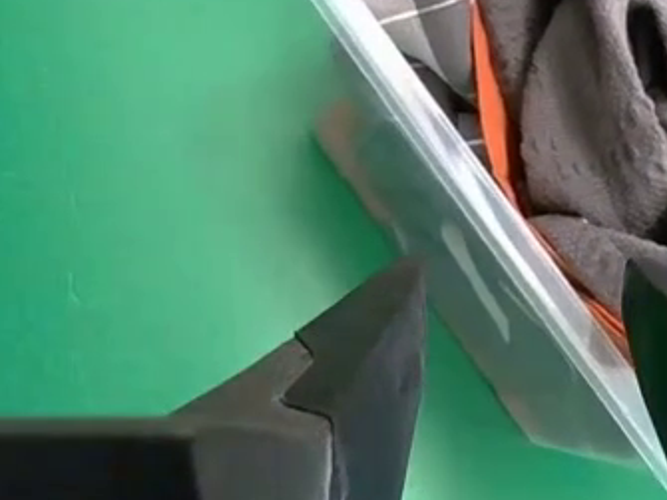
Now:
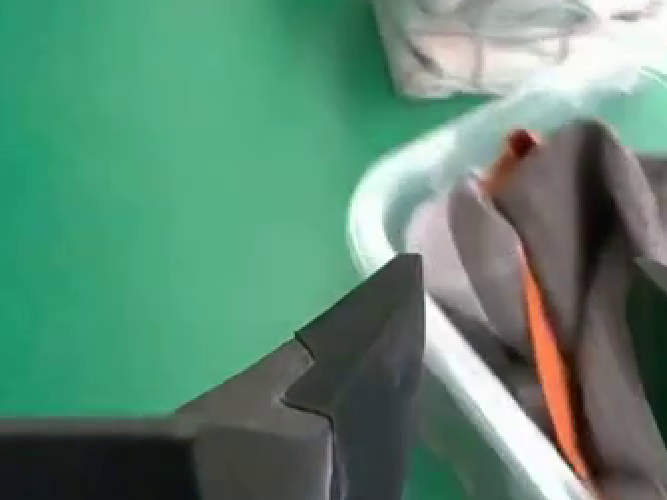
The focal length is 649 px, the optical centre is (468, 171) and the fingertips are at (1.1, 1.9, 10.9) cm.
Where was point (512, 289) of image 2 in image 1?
[461, 31]
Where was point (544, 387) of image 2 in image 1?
[484, 128]
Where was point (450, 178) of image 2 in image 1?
out of view
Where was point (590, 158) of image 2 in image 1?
out of view
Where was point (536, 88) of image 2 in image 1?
out of view
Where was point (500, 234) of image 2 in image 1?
out of view
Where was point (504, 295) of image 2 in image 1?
[453, 36]
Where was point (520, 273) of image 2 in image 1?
[470, 16]
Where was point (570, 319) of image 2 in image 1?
[516, 65]
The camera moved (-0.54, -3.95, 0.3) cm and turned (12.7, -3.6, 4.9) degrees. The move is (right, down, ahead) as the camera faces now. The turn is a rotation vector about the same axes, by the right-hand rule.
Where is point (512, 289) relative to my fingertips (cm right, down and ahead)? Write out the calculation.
In image 1: (461, 31)
Lens distortion: small
With the camera's turn undone = (461, 31) rotated by (-12.7, 3.6, -4.9) degrees = (496, 176)
Shift in y = 176 - 289 = -113 px
Pixels from centre = 176 - 171 = 5 px
Depth = (focal length × move down - pixels from centre × move ahead) / shift = (649 × (-3.95) - 5 × 0.3) / (-113) = (-2563.55 - 1.5) / (-113) = -2565.05 / (-113) = 22.7 cm
Right of the camera = (x - centre x) × depth / focal length = (512 - 468) × 22.7 / 649 = 1.5 cm
Down from the camera = (y - centre y) × depth / focal length = (289 - 171) × 22.7 / 649 = 4.1 cm
Offset = (right, down, depth) - fingertips = (1.5, 4.1, 22.7) - (1.1, 1.9, 10.9) = (0.4, 2.2, 11.8) cm
Would closing now pinch that exact spot? no
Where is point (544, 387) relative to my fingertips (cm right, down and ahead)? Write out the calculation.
In image 1: (484, 128)
Lens distortion: small
With the camera's turn undone = (484, 128) rotated by (-12.7, 3.6, -4.9) degrees = (528, 270)
Shift in y = 270 - 387 = -117 px
Pixels from centre = 270 - 171 = 99 px
Depth = (focal length × move down - pixels from centre × move ahead) / shift = (649 × (-3.95) - 99 × 0.3) / (-117) = (-2563.55 - 29.7) / (-117) = -2593.25 / (-117) = 22.2 cm
Right of the camera = (x - centre x) × depth / focal length = (544 - 468) × 22.2 / 649 = 2.6 cm
Down from the camera = (y - centre y) × depth / focal length = (387 - 171) × 22.2 / 649 = 7.4 cm
Offset = (right, down, depth) - fingertips = (2.6, 7.4, 22.2) - (1.1, 1.9, 10.9) = (1.5, 5.5, 11.3) cm
Would closing now pinch that exact spot? no
